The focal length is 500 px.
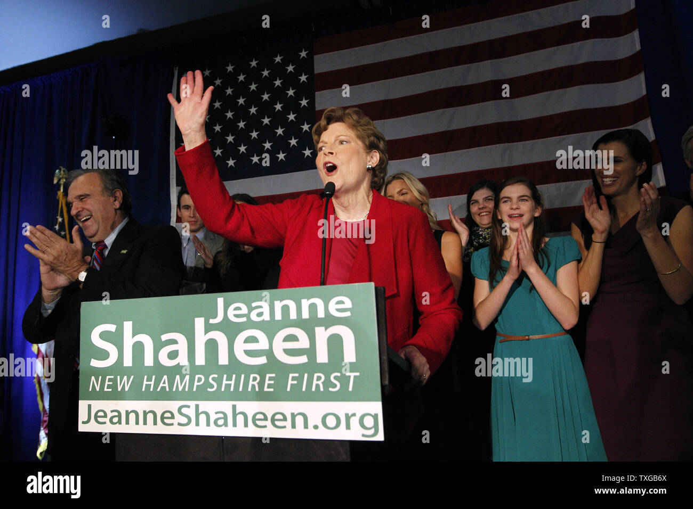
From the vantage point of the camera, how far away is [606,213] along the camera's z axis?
2.57 m

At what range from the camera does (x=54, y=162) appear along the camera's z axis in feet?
17.1

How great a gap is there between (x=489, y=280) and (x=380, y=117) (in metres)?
2.02

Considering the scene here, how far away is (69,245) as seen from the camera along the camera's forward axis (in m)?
2.51

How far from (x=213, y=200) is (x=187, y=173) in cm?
12

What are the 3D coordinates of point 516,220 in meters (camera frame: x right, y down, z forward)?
(0.87, -0.18, 2.55)

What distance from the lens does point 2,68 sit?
17.6 feet

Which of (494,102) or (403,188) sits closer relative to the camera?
(403,188)

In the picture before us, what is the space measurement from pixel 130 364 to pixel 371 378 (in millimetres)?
644

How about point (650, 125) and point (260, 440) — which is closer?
point (260, 440)

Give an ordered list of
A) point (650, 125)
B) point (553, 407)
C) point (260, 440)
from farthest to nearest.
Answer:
point (650, 125)
point (553, 407)
point (260, 440)

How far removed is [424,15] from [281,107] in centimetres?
142

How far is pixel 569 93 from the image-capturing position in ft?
11.8

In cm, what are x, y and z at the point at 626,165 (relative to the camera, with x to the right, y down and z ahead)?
(153, -49, 273)

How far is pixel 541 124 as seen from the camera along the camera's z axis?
12.0ft

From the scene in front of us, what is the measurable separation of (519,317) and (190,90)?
1772 millimetres

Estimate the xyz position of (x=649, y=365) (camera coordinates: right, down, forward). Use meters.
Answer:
(1.46, 0.54, 2.40)

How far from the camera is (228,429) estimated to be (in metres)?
1.18

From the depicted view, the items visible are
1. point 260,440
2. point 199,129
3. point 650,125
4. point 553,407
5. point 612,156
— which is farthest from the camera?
point 650,125

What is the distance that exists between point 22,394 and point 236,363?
4.81 metres

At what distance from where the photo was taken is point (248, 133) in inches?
177

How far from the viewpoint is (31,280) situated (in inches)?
202

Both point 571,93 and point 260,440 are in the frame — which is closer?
point 260,440
